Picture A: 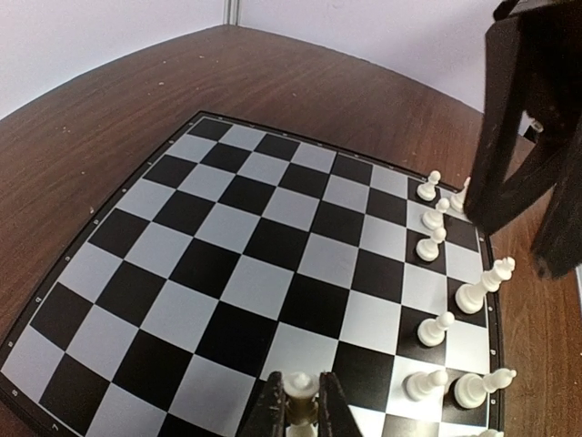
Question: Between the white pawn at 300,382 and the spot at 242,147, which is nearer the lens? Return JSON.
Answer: {"answer": "white pawn at 300,382"}

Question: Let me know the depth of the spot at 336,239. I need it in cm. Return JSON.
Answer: {"answer_cm": 19.1}

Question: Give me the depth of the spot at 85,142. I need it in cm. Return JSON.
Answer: {"answer_cm": 24.5}

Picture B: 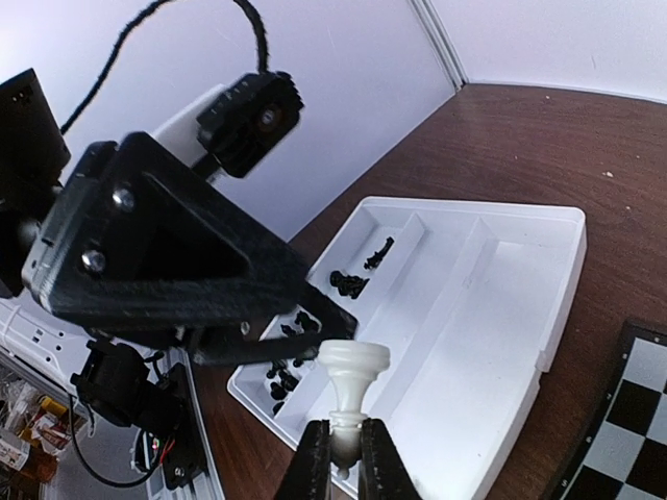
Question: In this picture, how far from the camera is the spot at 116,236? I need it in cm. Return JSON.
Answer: {"answer_cm": 9.0}

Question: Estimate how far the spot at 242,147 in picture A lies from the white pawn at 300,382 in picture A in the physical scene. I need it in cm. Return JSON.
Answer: {"answer_cm": 19.5}

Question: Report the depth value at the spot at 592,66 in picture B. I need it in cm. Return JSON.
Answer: {"answer_cm": 39.0}

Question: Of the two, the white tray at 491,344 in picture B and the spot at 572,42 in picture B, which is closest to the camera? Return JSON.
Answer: {"answer": "white tray at 491,344 in picture B"}

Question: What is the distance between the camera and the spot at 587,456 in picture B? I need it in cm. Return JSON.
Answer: {"answer_cm": 15.6}

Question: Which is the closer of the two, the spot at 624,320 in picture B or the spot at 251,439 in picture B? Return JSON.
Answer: {"answer": "spot at 624,320 in picture B"}

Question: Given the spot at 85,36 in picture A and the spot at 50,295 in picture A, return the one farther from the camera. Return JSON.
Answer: {"answer": "spot at 85,36 in picture A"}

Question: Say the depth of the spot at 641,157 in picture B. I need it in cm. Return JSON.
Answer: {"answer_cm": 28.4}

